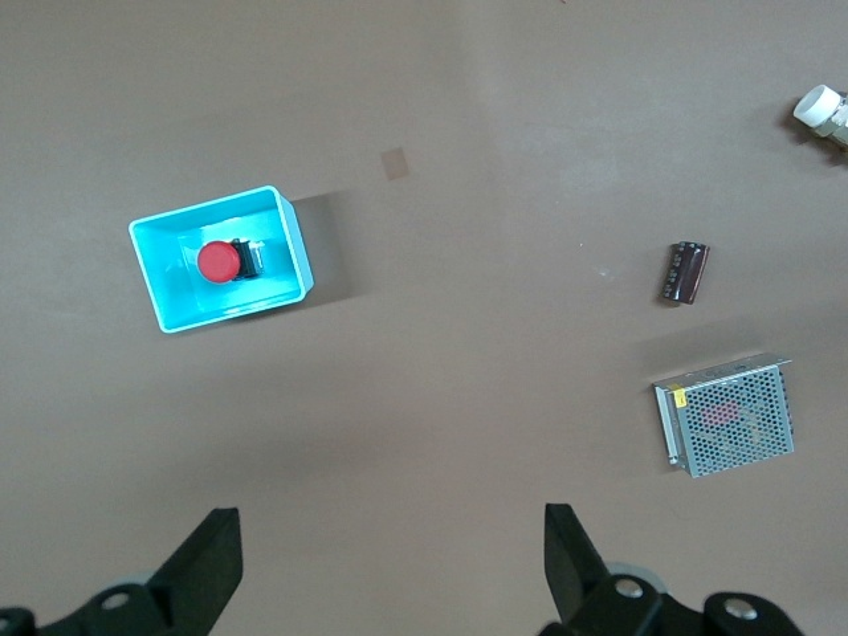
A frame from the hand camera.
How far does the red button sit from the gripper fingertips in centimeters? Return JSON. -> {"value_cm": 37.1}
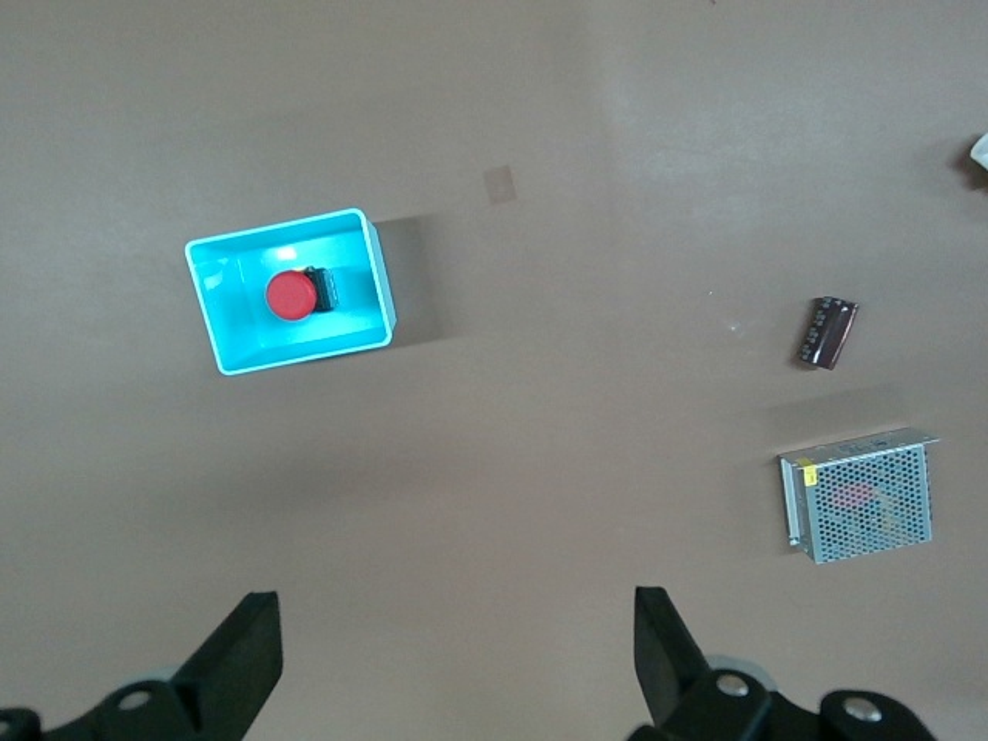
How far does the red button sit from the gripper fingertips in centimeters? Return JSON. -> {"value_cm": 35.5}
